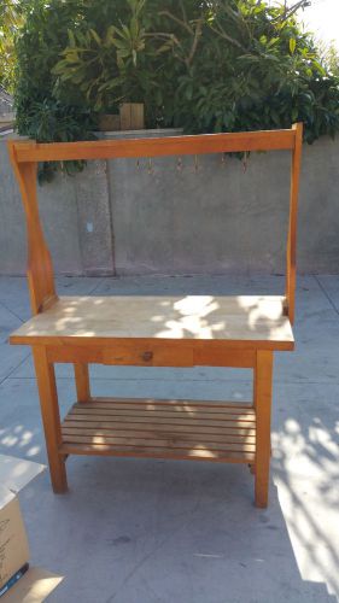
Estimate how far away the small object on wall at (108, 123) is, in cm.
527.3
